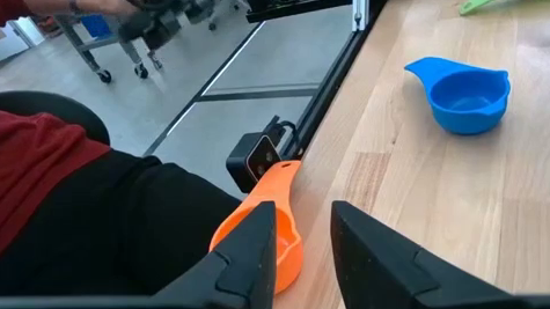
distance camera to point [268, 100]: 84.4 in
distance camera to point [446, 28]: 19.0 in
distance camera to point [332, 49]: 91.1 in
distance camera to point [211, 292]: 2.3 in
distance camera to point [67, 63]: 168.9 in
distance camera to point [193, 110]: 94.8 in
